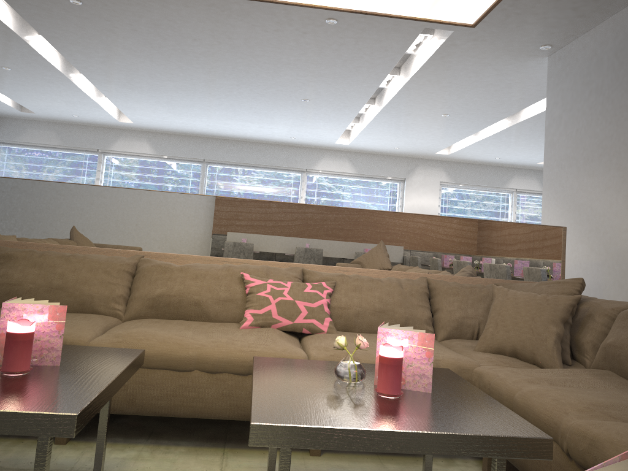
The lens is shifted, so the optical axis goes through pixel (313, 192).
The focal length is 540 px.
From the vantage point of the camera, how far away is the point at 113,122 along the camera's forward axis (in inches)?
345

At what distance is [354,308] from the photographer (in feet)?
8.31

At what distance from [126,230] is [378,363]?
1.76 meters

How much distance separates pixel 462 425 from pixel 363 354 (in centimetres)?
90

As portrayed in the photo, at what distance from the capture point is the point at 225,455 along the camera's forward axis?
1.98m

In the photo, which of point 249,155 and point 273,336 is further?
point 249,155

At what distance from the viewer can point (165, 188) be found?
9365 millimetres

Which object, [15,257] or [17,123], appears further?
[17,123]

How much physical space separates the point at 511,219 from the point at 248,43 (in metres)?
6.87

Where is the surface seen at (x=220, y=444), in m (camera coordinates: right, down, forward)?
(-0.36, 0.96, 2.07)

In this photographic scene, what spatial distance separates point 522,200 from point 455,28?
6.68 metres

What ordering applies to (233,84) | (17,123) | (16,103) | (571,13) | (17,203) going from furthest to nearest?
(17,123) > (16,103) > (233,84) > (571,13) > (17,203)

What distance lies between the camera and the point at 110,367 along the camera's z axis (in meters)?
1.48

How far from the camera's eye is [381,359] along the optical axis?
142cm

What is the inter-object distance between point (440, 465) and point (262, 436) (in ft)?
4.02

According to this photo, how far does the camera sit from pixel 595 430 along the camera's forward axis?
1.36m

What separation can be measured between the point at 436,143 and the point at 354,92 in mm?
2758

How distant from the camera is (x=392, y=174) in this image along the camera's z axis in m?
9.63

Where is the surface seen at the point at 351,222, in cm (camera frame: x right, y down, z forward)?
(20, 16, 294)

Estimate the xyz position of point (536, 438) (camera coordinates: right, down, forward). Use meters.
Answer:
(0.48, 0.53, 1.17)

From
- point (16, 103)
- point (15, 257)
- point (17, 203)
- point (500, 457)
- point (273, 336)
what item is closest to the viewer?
point (500, 457)

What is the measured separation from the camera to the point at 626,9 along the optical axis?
3537mm

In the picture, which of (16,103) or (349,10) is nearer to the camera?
(349,10)
